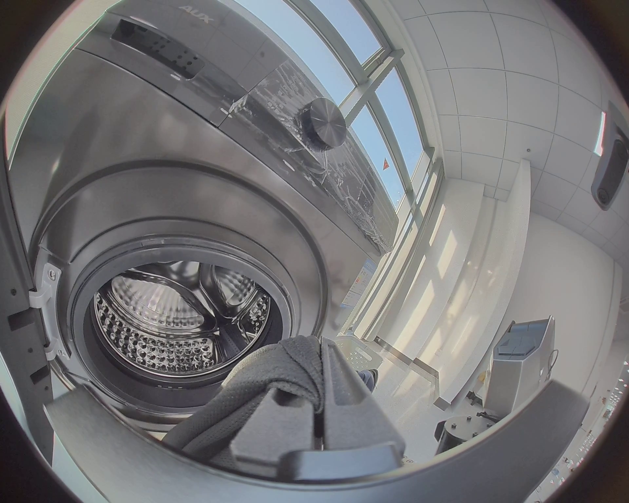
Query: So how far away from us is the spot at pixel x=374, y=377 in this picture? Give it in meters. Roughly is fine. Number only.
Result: 0.6
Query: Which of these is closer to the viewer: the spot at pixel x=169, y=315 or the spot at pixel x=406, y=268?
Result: spot at pixel x=169, y=315
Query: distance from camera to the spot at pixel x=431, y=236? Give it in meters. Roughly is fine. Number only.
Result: 2.2
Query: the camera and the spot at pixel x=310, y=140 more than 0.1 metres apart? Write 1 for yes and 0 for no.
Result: 1
